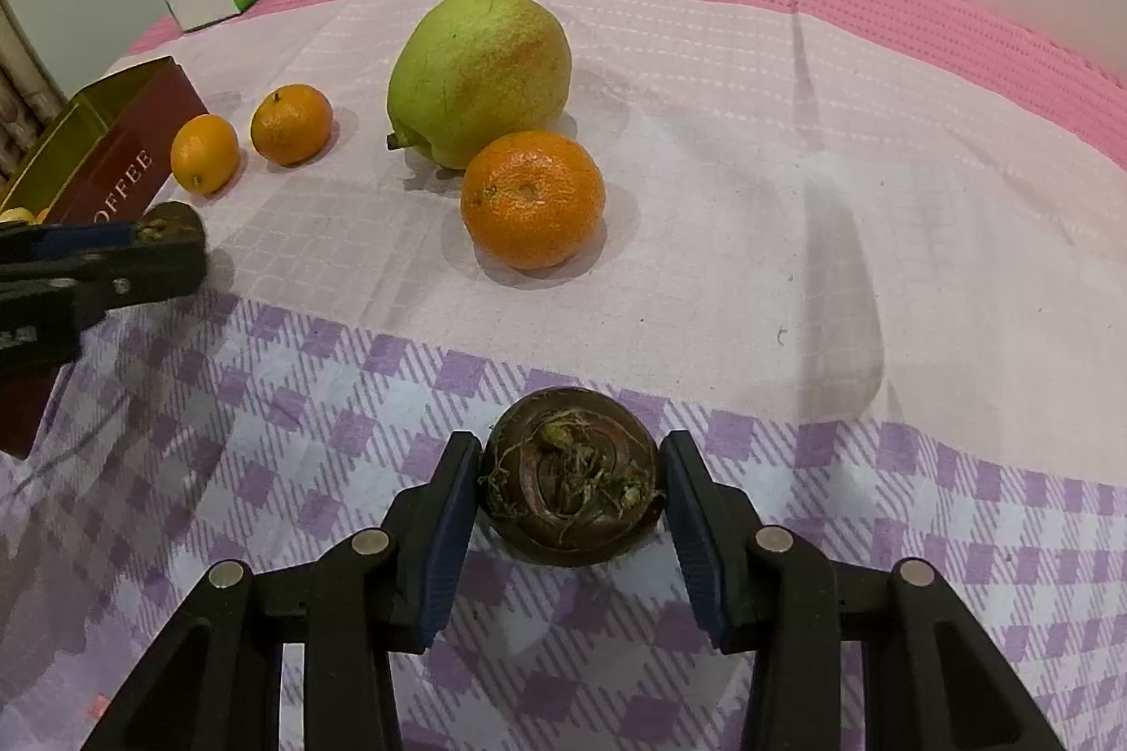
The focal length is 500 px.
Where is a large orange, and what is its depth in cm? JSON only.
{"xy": [532, 189], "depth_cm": 13.1}
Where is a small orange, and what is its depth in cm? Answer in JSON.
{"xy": [293, 120], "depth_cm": 17.5}
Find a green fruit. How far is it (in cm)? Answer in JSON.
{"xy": [483, 68], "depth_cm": 13.5}
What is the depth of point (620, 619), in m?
0.106
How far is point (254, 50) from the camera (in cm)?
26.8
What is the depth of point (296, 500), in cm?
12.2
